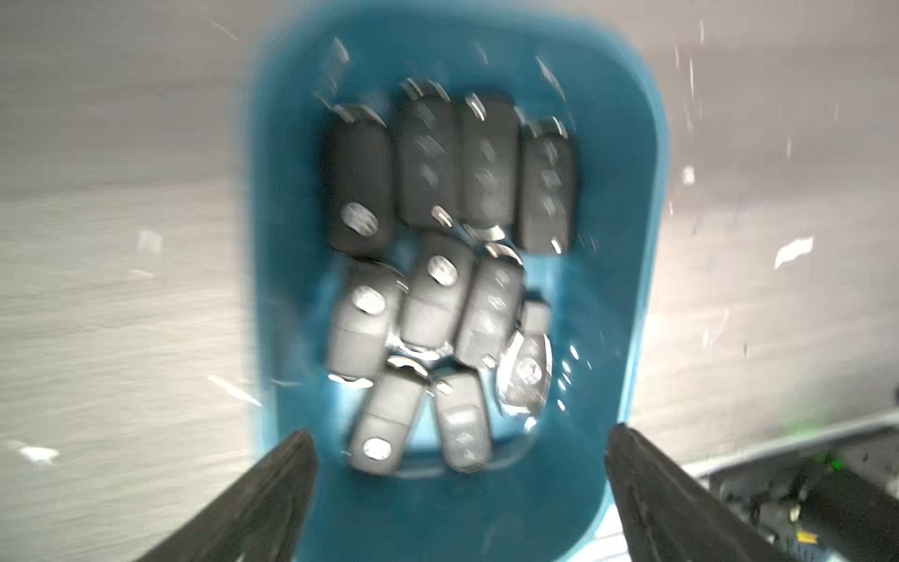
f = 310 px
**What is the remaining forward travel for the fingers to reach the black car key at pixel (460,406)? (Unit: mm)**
65 mm

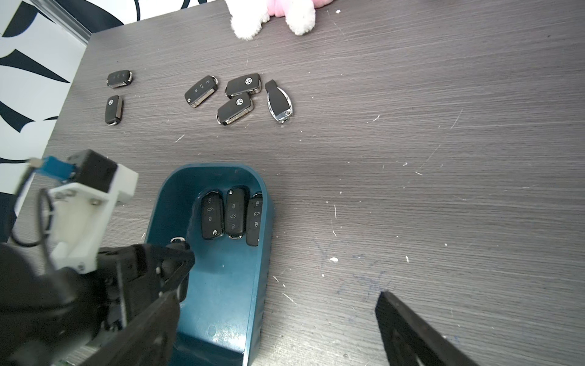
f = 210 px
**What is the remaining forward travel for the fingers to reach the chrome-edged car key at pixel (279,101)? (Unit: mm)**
288 mm

